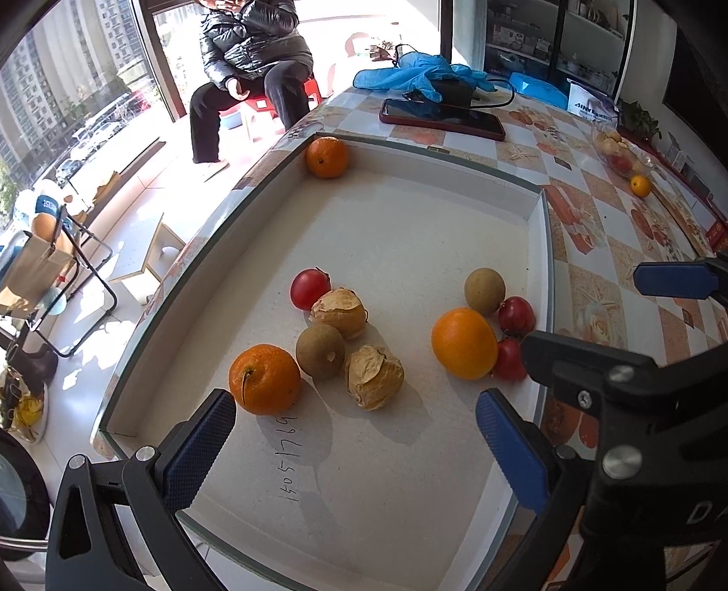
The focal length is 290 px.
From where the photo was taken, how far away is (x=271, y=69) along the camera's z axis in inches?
32.90

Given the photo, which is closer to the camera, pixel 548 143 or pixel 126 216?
pixel 548 143

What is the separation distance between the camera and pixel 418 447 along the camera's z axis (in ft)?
0.422

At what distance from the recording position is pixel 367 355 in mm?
131

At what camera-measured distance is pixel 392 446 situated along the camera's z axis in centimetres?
12.9

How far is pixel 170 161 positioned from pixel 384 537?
6.538 feet

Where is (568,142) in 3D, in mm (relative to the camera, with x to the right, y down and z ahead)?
(317, -242, 314)

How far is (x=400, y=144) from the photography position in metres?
0.217

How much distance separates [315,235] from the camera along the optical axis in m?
0.205

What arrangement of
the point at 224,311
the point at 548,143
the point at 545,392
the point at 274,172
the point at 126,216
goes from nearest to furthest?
the point at 545,392
the point at 224,311
the point at 274,172
the point at 548,143
the point at 126,216

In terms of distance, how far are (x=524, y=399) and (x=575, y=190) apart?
0.860 feet

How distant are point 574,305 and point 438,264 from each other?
11.0cm

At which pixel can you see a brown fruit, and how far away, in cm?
(319, 350), 13.3 cm

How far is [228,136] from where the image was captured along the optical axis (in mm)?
1438

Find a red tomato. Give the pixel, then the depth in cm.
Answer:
(309, 287), 15.7 cm

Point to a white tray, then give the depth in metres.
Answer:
(544, 253), 0.159 metres

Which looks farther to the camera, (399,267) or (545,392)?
(399,267)

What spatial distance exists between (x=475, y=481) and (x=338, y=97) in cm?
47.2

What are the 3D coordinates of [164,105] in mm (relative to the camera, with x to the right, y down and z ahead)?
(-1290, -1282, 1235)

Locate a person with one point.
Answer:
(250, 61)

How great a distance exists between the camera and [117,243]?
103.0cm
